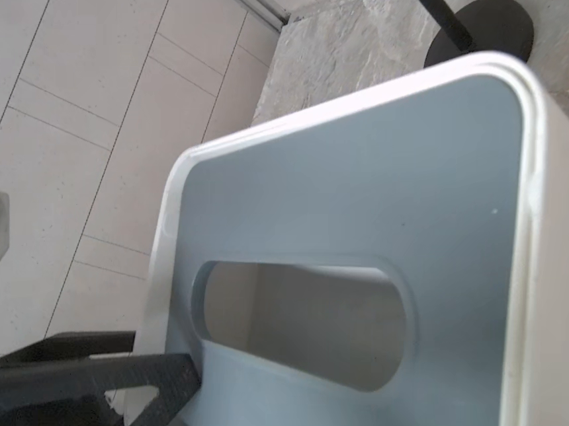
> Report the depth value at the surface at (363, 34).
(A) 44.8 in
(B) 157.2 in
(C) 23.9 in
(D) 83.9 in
(C)
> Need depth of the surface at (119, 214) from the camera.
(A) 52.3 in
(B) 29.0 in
(B)
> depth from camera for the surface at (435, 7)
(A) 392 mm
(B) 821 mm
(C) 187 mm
(A)
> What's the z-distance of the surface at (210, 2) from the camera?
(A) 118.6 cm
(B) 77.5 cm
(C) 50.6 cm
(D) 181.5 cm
(B)
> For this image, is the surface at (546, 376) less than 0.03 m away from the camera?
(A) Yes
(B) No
(B)
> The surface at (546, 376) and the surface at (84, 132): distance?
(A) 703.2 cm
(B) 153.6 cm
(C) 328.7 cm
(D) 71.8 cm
(D)
